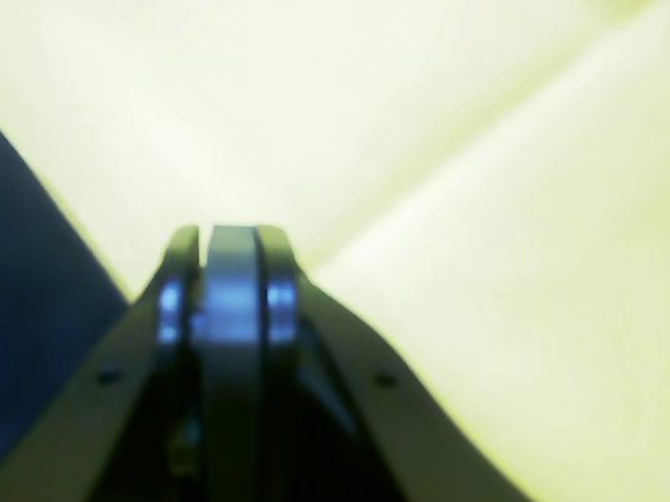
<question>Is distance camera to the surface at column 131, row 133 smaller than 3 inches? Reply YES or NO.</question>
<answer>NO.</answer>
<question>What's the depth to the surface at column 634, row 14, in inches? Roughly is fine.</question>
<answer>7 inches.</answer>
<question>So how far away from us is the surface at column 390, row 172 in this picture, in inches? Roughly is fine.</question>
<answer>7 inches.</answer>
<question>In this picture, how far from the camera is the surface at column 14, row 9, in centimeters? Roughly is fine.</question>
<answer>16 centimeters.</answer>
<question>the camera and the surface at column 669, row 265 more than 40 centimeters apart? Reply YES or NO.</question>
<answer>NO.</answer>
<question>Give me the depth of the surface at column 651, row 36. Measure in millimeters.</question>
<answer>184 millimeters.</answer>
